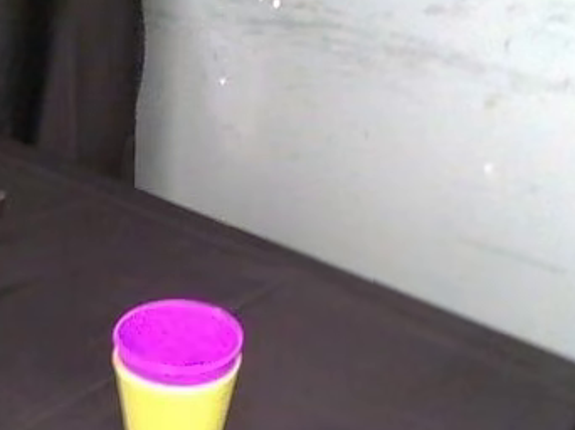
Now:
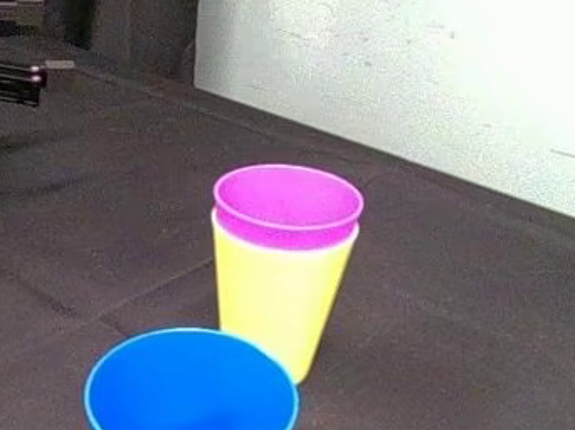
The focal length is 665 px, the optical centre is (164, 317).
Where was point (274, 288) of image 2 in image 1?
[167, 418]
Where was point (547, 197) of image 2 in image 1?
[457, 280]
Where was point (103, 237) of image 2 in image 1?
[34, 348]
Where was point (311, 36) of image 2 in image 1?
[243, 129]
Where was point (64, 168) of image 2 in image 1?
[3, 275]
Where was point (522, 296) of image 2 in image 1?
[407, 398]
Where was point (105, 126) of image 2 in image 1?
[43, 230]
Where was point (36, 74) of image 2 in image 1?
out of view
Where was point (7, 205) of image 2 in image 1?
out of view
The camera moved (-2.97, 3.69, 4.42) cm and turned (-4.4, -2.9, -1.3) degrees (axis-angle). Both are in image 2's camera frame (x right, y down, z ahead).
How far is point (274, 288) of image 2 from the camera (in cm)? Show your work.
Same point in image 1: (167, 418)
Lens distortion: small
Without the rotation = (167, 418) rotated by (4.4, 2.9, 1.3) degrees = (199, 367)
Shift in y = 367 - 288 = 79 px
Pixels from centre = 367 - 317 = 50 px
Depth = (focal length × move down - pixels from centre × move ahead) / shift = (665 × 3.69 - 50 × 4.42) / 79 = (2453.85 - 221) / 79 = 2232.85 / 79 = 28.3 cm
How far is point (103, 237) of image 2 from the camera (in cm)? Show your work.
Same point in image 1: (34, 348)
Lens distortion: small
Without the rotation = (34, 348) rotated by (4.4, 2.9, 1.3) degrees = (69, 294)
Shift in y = 294 - 237 = 57 px
Pixels from centre = 294 - 317 = -23 px
Depth = (focal length × move down - pixels from centre × move ahead) / shift = (665 × 3.69 - (-23) × 4.42) / 57 = (2453.85 - (-101.66)) / 57 = 2555.51 / 57 = 44.8 cm
